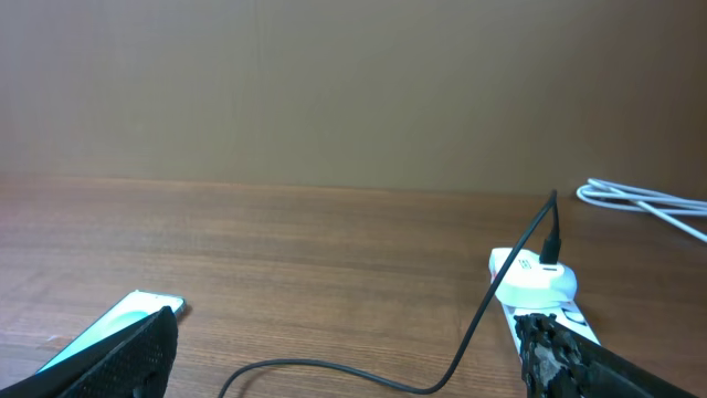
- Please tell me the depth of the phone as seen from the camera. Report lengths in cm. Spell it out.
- Thirty-six centimetres.
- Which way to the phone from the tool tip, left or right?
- Left.
